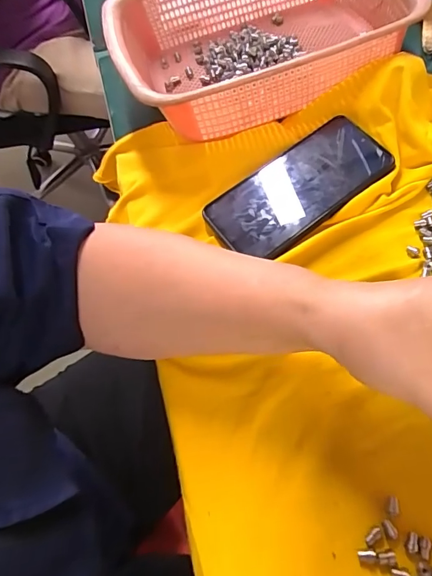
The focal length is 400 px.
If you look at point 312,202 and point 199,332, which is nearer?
point 199,332

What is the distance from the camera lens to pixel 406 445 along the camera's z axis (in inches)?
9.47

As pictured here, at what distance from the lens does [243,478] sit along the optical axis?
0.260 metres

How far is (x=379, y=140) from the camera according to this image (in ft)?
1.112

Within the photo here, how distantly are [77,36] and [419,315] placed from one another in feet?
3.625

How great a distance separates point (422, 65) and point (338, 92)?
0.261 ft

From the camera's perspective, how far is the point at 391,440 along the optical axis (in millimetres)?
245

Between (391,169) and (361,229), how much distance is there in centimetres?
6.1

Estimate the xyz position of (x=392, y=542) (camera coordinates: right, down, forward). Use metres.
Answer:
(0.102, 0.142, 0.220)

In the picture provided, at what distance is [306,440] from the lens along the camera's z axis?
25.9cm

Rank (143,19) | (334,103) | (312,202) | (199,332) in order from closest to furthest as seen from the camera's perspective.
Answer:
(199,332) → (312,202) → (334,103) → (143,19)

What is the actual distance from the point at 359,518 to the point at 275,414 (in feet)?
0.254

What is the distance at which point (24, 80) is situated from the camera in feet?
3.201

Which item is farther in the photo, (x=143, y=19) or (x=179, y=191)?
(x=143, y=19)

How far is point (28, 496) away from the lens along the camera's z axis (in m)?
0.236

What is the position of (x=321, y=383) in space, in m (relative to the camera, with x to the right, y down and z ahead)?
(0.077, 0.065, 0.273)

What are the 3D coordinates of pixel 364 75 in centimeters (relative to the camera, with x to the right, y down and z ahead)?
(14.1, -19.8, 34.1)

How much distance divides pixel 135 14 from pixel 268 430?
0.447 m

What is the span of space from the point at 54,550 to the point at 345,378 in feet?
0.619

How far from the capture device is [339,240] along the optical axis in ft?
1.048

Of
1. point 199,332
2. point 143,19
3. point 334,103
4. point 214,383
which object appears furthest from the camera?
point 143,19

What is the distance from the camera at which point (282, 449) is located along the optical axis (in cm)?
26.1
